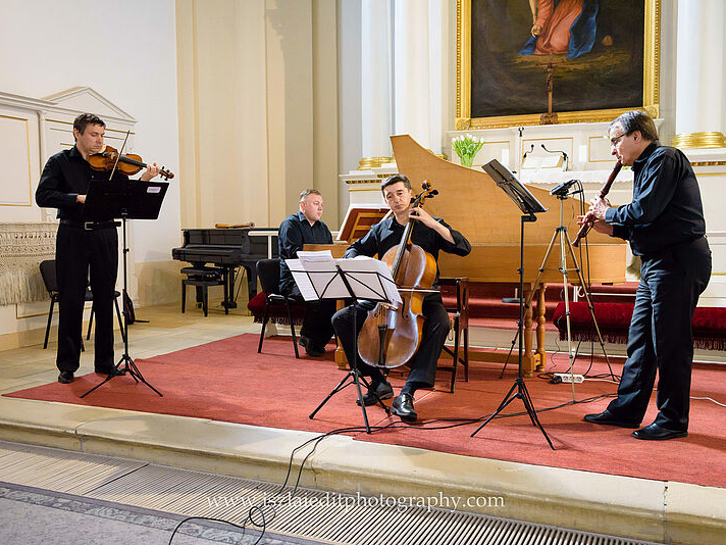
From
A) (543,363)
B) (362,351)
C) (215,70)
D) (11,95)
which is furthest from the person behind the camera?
(215,70)

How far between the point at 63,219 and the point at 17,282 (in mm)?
1766

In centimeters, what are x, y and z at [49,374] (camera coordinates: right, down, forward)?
(-217, 70, 458)

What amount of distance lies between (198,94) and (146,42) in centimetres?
105

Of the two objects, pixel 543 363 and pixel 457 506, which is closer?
pixel 457 506

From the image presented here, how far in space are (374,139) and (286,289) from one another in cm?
342

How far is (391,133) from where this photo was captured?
8.26 m

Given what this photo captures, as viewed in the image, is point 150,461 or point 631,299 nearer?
point 150,461

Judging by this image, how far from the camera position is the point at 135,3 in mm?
7807

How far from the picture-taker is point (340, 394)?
12.8 ft

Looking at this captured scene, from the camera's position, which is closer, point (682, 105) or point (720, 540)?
point (720, 540)

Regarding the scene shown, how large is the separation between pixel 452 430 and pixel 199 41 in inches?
288

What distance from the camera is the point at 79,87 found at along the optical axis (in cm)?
678

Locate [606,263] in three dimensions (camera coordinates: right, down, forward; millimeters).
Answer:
(1583, -56, 4360)

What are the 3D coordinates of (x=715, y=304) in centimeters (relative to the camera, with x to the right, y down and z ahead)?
(321, 29, 611)

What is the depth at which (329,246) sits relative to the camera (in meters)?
4.99

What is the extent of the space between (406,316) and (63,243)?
2291mm

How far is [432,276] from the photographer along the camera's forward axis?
358 centimetres

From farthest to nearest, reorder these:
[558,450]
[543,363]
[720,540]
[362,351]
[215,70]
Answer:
[215,70], [543,363], [362,351], [558,450], [720,540]

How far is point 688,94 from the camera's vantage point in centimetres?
676

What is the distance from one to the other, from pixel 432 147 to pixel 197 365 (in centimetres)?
442

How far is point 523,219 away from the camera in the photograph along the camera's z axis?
9.72 ft

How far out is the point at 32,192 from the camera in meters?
6.15
